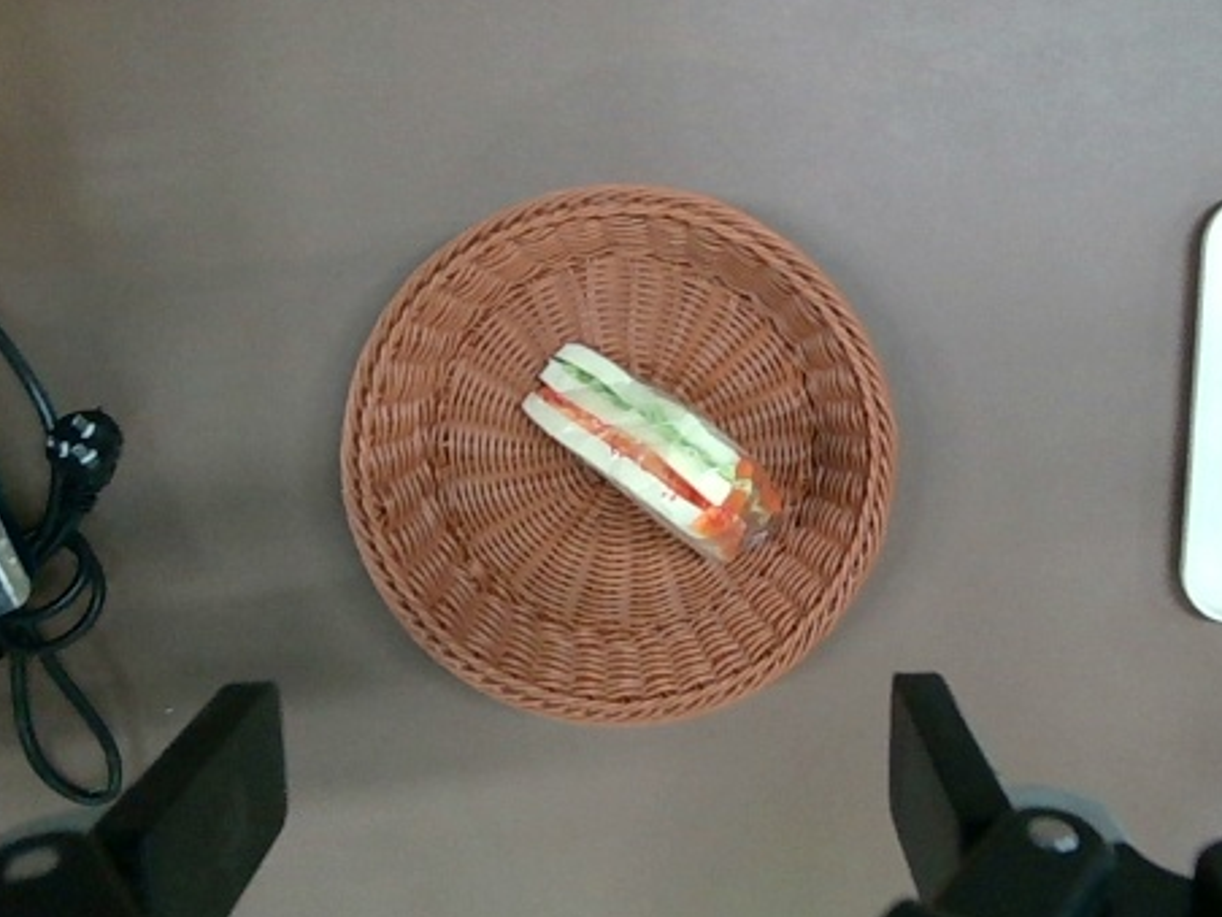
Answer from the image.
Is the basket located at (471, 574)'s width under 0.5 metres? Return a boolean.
True
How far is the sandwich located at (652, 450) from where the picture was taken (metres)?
Roughly 0.514 metres.
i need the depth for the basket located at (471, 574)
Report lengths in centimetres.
The basket located at (471, 574) sits about 59.6 centimetres away.
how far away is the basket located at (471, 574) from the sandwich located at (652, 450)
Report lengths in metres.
Roughly 0.157 metres in a straight line.
